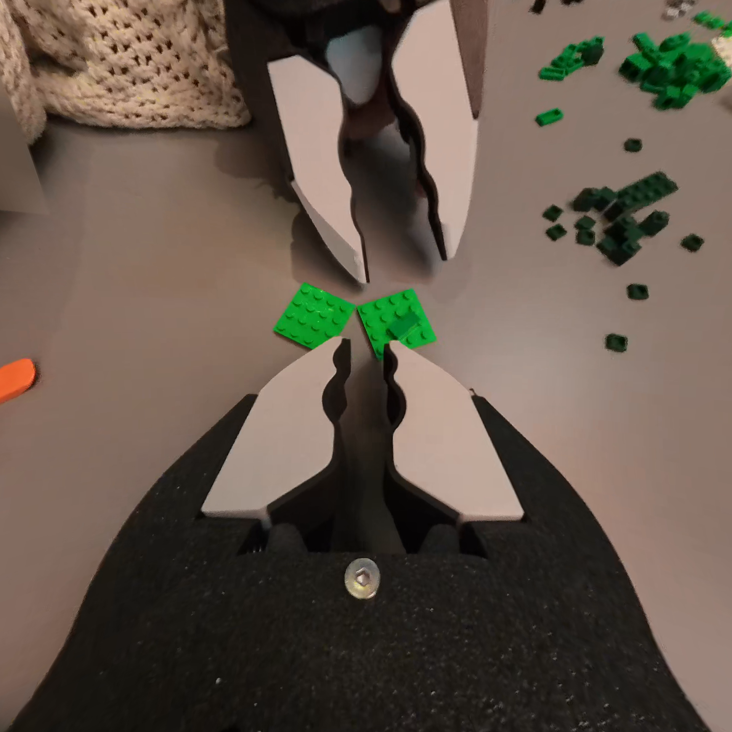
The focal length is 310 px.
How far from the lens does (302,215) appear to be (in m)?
0.185

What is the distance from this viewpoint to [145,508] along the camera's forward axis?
0.063 m

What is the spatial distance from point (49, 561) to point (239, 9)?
23.4 centimetres

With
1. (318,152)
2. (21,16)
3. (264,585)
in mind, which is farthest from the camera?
(21,16)

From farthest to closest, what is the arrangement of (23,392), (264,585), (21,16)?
1. (21,16)
2. (23,392)
3. (264,585)

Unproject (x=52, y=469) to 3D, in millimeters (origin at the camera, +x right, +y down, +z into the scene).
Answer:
(-146, 48, 143)

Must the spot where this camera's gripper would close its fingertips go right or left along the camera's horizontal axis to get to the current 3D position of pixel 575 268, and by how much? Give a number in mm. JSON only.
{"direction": "right", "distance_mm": 116}

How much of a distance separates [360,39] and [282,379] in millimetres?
149

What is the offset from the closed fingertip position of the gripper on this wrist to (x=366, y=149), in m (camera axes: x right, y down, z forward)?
(0.000, -0.132, 0.057)

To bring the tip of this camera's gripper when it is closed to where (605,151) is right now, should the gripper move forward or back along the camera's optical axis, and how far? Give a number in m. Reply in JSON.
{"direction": "forward", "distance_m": 0.053}

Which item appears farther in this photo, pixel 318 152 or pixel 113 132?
pixel 113 132

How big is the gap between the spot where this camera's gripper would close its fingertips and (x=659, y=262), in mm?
172

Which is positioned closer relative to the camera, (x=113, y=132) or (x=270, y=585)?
(x=270, y=585)

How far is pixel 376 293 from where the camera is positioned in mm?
169

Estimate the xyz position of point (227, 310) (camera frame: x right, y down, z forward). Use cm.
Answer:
(-7.5, -3.0, 16.7)

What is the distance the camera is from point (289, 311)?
0.161m

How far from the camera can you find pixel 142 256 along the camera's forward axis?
17.9 centimetres

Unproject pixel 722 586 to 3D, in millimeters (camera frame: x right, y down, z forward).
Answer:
(143, 89, 123)

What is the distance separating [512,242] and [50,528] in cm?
26.9

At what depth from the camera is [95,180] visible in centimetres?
19.7

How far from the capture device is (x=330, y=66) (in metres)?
0.138

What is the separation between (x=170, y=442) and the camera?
0.480ft

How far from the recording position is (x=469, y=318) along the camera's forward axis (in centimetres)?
16.3

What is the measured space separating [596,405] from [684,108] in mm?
225

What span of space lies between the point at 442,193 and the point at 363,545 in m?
0.158

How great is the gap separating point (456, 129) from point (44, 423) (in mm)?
234

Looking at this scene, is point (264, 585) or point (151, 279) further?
point (151, 279)
